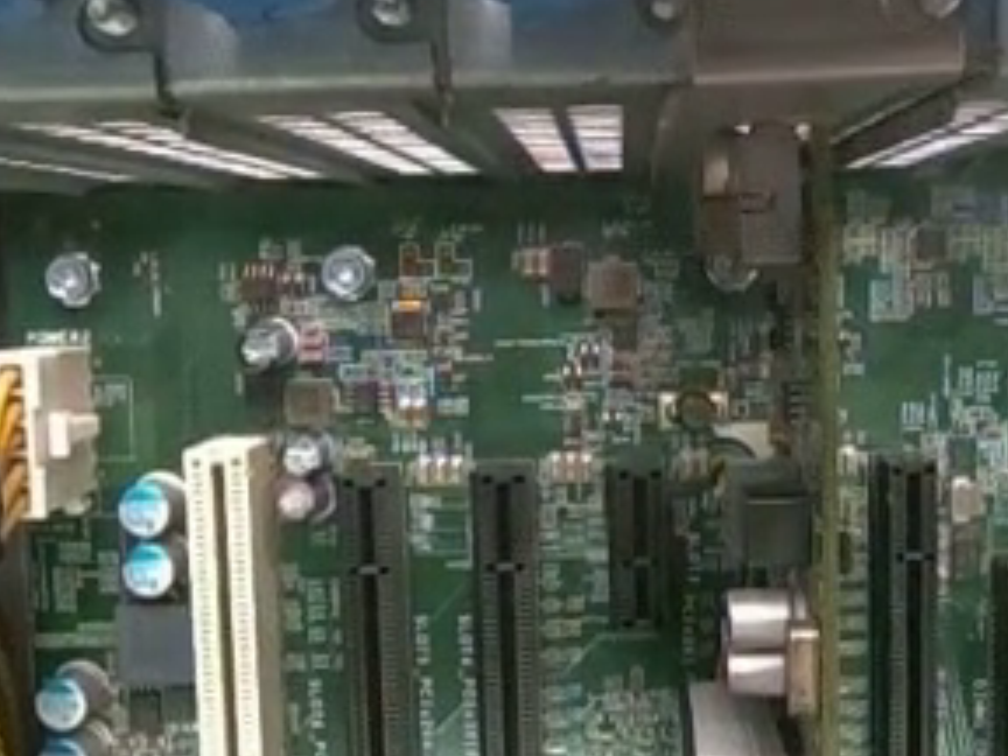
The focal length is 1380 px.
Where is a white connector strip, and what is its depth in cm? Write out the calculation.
Position in the image: (225, 470)
Opposite edges: (198, 718), (286, 714)
Apparent span = sqrt((286 - 198)^2 + (718 - 714)^2) = 88 px
Real span: about 1.3 cm
Distance from the camera = focal length * real span / apparent span = 1380 * 1.3 / 88 = 20.4 cm
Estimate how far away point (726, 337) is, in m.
0.21
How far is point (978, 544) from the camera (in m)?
0.22
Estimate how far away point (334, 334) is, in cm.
21.1
